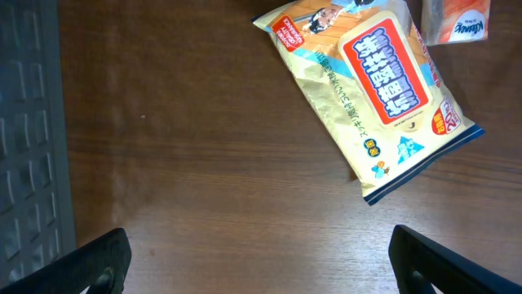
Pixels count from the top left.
which direction should the robot hand go, and how much, to face the yellow packet located at x=348, y=43 straight on 77 mm right and 52 mm up to line up with the yellow packet located at x=348, y=43.
Give the along-axis distance from the fingertip plane to the yellow packet located at x=348, y=43. Roughly 179 mm.
